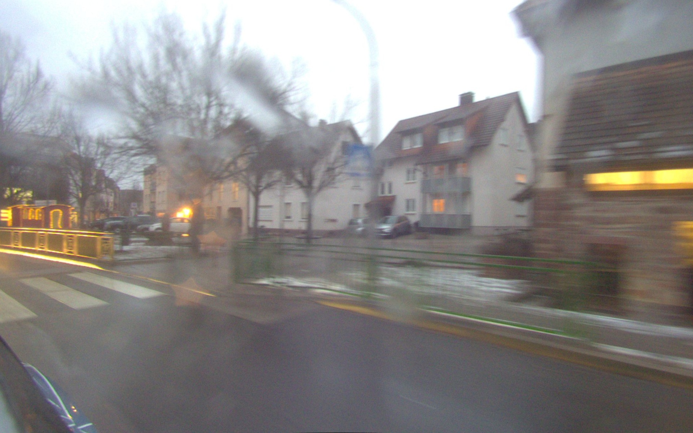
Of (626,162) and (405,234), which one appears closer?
(626,162)

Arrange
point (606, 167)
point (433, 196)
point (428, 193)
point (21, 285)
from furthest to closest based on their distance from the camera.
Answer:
point (428, 193) → point (433, 196) → point (21, 285) → point (606, 167)

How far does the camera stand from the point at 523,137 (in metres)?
30.9

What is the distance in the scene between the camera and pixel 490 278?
8445mm

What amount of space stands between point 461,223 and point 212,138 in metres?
19.4

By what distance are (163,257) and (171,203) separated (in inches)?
1537

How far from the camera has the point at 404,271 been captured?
932 cm

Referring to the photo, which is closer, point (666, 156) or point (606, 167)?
point (666, 156)

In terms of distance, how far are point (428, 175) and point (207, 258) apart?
2208cm

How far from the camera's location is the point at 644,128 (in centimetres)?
699

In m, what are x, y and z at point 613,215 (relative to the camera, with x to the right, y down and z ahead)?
(5.17, 0.01, 6.84)

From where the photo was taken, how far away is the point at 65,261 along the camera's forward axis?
40.2 feet

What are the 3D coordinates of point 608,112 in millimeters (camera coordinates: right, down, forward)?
(5829, -2189, 7861)

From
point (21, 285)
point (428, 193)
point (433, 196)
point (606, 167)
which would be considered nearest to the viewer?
point (606, 167)

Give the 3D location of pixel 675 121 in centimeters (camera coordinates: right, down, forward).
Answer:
(630, -171, 680)

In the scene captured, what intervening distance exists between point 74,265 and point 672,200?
597 inches

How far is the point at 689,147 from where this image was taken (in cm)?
613

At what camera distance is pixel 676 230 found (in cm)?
627

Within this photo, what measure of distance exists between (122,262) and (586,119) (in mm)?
13389

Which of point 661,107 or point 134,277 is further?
point 134,277

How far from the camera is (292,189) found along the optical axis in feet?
104

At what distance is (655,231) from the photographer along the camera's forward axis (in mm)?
6469

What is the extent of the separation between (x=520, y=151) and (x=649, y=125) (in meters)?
25.4
